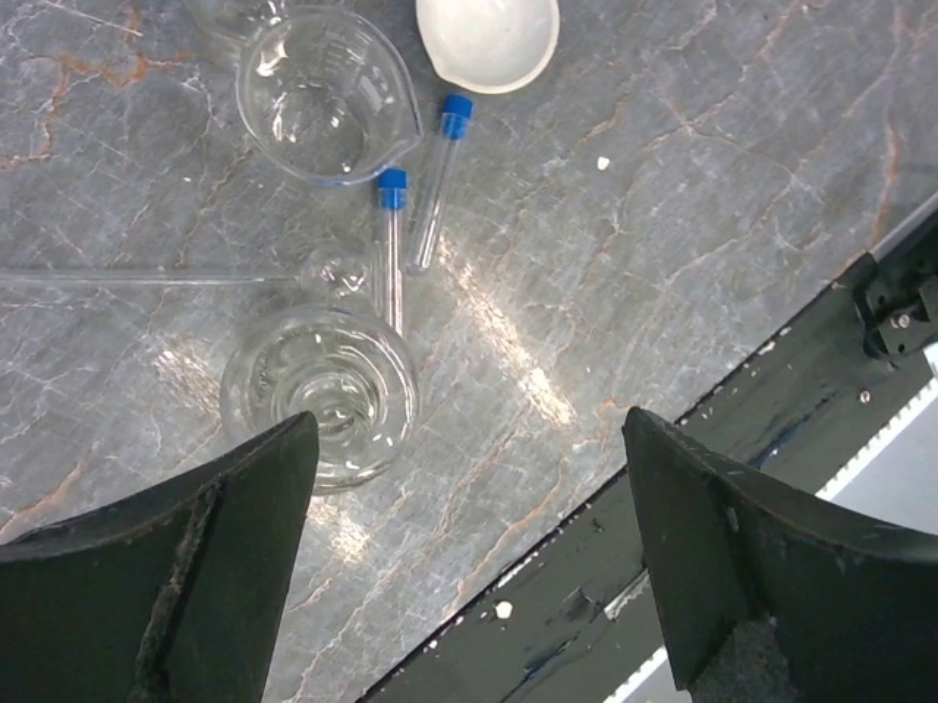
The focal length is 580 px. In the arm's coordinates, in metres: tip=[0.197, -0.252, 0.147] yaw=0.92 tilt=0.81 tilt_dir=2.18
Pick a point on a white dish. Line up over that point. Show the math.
White dish: at (487, 44)
Where the gripper would land: (388, 359)
Offset right in the picture ≈ 0.045 m
Offset up in the picture ≈ 0.144 m
Picture right, in the arm's axes = (cos(yaw), sin(yaw)) = (cos(0.92), sin(0.92)) = (0.606, 0.796)
Picture up, in the arm's axes = (-sin(yaw), cos(yaw)) = (-0.796, 0.606)
Move = offset right · picture right + offset up · picture up = 0.045 · (0.606, 0.796) + 0.144 · (-0.796, 0.606) = (-0.087, 0.123) m
Target = tip + move = (0.197, -0.252) + (-0.087, 0.123) = (0.110, -0.129) m
Distance to move = √((-0.087)² + 0.123²) = 0.151 m
Lined up before moving (within 0.02 m)? 0.151 ≥ 0.02, so no
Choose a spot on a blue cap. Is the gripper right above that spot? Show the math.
Blue cap: at (392, 182)
Where the gripper would land: (388, 359)
Offset right in the picture ≈ 0.003 m
Offset up in the picture ≈ 0.082 m
Picture right, in the arm's axes = (cos(yaw), sin(yaw)) = (cos(0.92), sin(0.92)) = (0.606, 0.796)
Picture up, in the arm's axes = (-sin(yaw), cos(yaw)) = (-0.796, 0.606)
Move = offset right · picture right + offset up · picture up = 0.003 · (0.606, 0.796) + 0.082 · (-0.796, 0.606) = (-0.063, 0.052) m
Target = tip + move = (0.197, -0.252) + (-0.063, 0.052) = (0.134, -0.200) m
Distance to move = √((-0.063)² + 0.052²) = 0.082 m
Lined up (within 0.02 m)? 0.082 ≥ 0.02, so no
